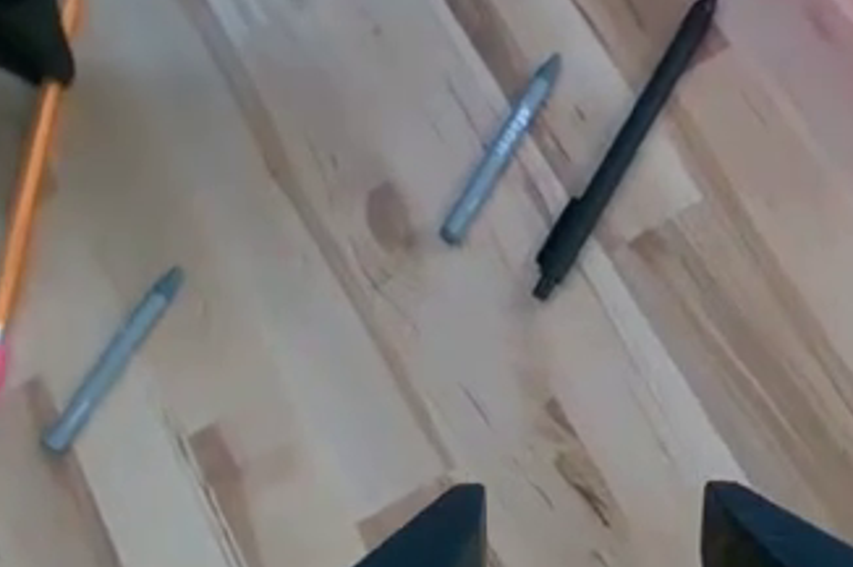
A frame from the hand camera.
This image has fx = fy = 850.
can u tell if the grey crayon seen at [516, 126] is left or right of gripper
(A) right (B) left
B
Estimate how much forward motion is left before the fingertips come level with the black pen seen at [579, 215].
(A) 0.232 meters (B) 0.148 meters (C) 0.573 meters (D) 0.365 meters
A
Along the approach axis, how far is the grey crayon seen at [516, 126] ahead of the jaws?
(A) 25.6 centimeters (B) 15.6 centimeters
A
